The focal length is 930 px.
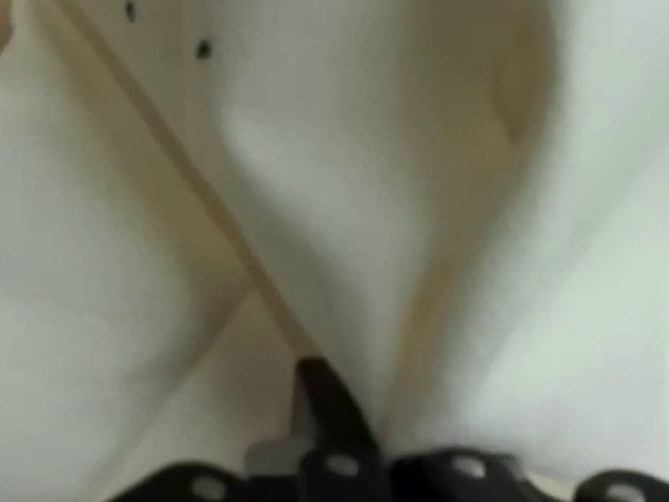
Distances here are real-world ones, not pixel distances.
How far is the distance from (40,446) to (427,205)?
93 mm

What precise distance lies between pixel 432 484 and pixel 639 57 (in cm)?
6.8

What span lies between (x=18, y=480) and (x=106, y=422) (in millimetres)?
21

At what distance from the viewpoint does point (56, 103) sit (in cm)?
19.5

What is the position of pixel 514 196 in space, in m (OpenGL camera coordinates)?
(0.025, 0.008, -0.143)

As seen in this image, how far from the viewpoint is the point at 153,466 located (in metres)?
0.18

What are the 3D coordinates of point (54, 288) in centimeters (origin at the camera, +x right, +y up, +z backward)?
(-5.8, -0.8, -18.9)

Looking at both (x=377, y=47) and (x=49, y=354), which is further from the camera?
(x=49, y=354)

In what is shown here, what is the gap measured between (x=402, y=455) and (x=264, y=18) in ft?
0.23

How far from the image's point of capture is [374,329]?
14.7 cm

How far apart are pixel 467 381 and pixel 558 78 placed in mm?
45

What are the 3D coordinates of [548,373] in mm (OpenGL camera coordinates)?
(32, -19, -150)

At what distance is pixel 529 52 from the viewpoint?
0.469 feet

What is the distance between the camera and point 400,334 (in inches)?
5.73

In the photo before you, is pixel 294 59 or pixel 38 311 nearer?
pixel 294 59

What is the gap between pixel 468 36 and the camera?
0.15 m

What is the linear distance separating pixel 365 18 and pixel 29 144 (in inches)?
3.23

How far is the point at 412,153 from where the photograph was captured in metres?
0.15

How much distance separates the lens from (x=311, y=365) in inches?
6.44

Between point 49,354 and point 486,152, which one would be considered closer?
point 486,152

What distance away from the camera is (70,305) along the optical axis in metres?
0.19
